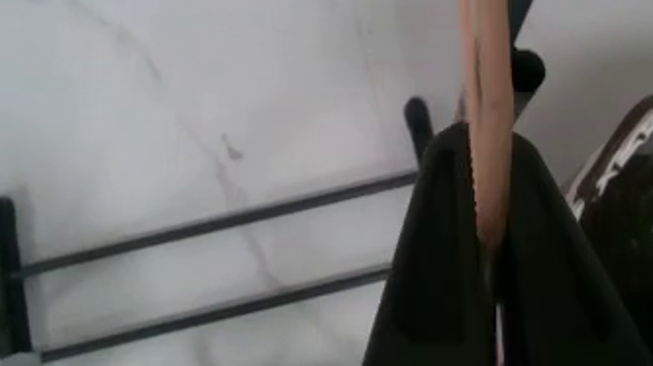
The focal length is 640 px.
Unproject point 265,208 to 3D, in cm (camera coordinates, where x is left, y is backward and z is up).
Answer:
(9.7, -109.6, -4.2)

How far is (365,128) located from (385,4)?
23.0 cm

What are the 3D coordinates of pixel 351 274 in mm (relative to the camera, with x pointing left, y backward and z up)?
(-46, -1063, -152)

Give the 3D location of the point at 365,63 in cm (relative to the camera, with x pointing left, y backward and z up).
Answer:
(-7.2, -111.6, 21.1)

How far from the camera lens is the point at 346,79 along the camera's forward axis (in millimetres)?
1116

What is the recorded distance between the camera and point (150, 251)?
1115 mm

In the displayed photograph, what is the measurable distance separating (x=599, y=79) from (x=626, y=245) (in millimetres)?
298

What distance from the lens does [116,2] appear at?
1.187 metres

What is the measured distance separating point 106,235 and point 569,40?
868 mm

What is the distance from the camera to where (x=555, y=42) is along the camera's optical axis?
1079 millimetres

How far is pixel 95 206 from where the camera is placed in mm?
1140

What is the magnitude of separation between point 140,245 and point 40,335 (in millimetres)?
215

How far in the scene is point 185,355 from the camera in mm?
1083

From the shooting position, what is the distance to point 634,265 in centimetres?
97.9

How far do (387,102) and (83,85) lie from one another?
53.2cm

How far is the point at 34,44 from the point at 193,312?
0.556 metres

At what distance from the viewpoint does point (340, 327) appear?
1057mm

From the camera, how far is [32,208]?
1.153 metres
